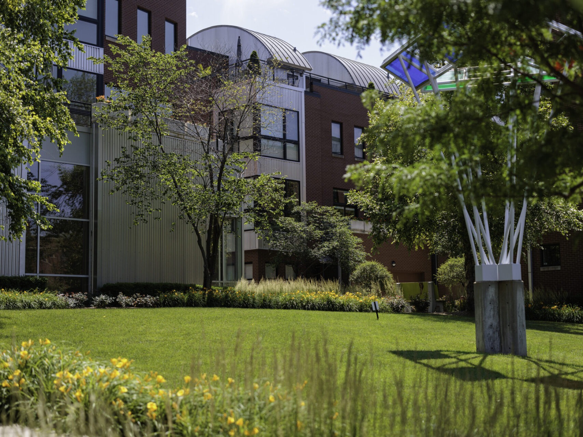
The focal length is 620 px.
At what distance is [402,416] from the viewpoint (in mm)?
3813

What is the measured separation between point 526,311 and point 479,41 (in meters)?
18.2

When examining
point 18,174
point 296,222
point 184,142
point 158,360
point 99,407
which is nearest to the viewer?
point 99,407

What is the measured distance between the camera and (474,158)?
180 inches

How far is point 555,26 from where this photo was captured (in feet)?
16.5

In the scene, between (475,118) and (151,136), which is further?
(151,136)

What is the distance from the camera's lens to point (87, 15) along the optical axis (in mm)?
24349

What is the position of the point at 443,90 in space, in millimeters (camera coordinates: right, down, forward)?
(3068, -2595, 12408)

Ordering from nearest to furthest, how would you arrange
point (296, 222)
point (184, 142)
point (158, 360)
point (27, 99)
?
point (158, 360), point (27, 99), point (184, 142), point (296, 222)

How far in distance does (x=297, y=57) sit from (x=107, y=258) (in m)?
17.0

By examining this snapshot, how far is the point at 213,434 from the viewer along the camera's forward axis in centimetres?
472

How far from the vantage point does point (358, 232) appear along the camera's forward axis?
109 feet

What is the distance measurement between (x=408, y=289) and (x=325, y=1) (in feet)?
76.4

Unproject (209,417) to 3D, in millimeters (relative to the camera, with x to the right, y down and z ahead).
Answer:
(-663, 1618, 5025)

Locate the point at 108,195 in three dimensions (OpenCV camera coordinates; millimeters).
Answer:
(-6451, -794, 21906)

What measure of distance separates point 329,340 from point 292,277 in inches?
803

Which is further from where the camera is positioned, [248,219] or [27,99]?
[248,219]

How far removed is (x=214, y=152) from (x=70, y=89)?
19.9ft

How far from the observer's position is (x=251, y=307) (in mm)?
18830

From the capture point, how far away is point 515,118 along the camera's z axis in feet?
15.1

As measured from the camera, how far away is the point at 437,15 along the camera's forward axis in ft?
13.3

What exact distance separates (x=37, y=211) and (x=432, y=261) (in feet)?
78.3
